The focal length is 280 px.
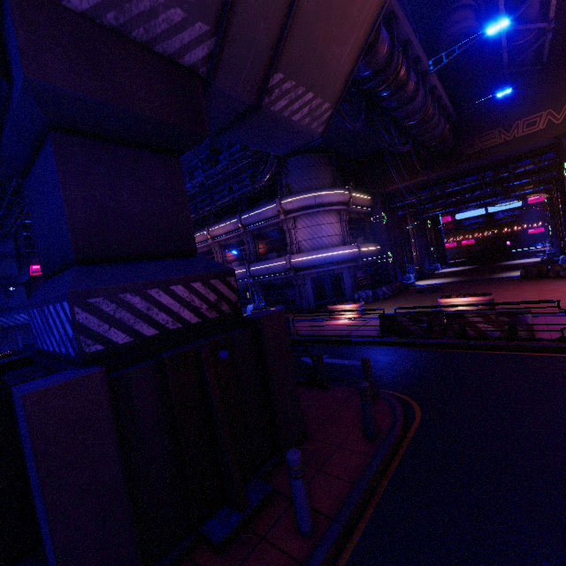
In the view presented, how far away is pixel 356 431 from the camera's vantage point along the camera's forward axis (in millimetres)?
5758

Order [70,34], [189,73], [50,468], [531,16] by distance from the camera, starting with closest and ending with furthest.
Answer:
[50,468], [70,34], [189,73], [531,16]

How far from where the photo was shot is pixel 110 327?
3801 mm

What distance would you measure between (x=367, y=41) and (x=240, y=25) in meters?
4.12

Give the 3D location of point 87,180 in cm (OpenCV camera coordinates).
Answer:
(-286, -149, 413)

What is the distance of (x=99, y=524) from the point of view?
3.05m

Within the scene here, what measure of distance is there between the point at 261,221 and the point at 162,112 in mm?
20208

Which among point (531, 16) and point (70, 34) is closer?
point (70, 34)

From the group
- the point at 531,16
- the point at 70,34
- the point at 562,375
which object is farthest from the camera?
the point at 531,16

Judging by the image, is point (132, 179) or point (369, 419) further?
point (369, 419)

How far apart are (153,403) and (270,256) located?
21.9m

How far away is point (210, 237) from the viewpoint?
95.0ft

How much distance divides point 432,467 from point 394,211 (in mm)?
29379

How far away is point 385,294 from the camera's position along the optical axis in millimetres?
22688

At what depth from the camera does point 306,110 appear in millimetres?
7750

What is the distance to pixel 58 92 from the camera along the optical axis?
3686 millimetres

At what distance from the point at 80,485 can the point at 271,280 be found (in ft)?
75.8

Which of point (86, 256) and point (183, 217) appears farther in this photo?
point (183, 217)

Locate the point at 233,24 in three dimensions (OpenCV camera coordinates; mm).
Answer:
(-913, -4813, 5266)

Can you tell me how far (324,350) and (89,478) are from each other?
393 inches

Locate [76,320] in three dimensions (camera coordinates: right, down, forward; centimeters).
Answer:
(-257, 47, 353)

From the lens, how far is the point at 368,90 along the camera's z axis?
1240 cm

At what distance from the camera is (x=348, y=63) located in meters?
7.70
